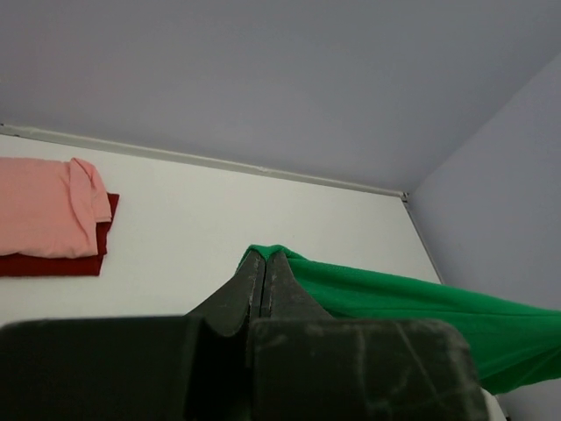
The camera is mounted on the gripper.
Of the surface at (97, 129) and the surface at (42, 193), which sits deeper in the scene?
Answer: The surface at (97, 129)
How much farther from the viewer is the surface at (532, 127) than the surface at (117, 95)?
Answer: About 14.8 cm
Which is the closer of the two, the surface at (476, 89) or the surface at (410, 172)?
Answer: The surface at (476, 89)
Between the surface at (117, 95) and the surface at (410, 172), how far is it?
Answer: About 86.4 cm
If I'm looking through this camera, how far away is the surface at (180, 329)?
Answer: About 3.6 cm
